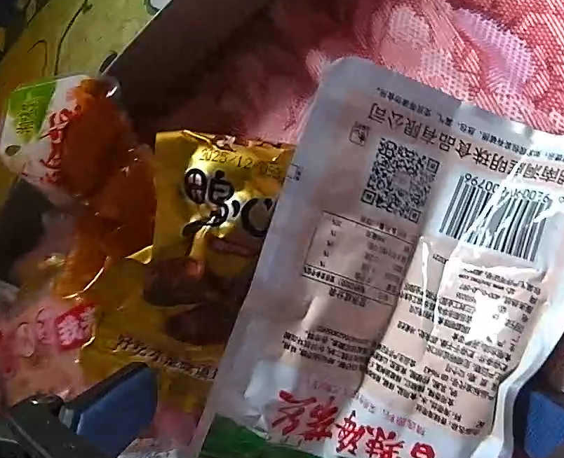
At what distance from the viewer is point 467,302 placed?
130 millimetres

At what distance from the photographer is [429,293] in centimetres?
13.7

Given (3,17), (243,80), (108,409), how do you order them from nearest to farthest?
1. (108,409)
2. (243,80)
3. (3,17)

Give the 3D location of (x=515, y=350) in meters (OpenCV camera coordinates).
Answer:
(0.058, 0.030, 0.118)

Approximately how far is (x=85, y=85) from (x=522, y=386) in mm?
180

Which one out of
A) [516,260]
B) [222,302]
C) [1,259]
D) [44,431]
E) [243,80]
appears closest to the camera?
[44,431]

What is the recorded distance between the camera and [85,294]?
174 mm

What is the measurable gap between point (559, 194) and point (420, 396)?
2.56 inches

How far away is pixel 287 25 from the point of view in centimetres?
19.5

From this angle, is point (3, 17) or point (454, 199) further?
point (3, 17)

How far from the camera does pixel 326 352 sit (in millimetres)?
145

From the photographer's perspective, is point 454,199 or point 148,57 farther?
point 148,57

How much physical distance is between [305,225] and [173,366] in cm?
7.3

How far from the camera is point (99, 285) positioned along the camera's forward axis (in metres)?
0.174

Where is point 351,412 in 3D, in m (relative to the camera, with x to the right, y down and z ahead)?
(0.019, 0.053, 0.143)

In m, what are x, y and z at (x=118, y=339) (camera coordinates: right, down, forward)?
(-0.056, 0.037, 0.171)

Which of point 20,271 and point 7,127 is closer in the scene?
point 7,127

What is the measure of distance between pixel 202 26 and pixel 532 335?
0.521ft

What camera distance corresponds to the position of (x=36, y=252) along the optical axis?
0.885 ft

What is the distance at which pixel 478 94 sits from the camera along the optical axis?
150 millimetres

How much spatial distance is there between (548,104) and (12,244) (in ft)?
0.871

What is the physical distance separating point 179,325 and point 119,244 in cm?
4.2

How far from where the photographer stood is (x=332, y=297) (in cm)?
14.5
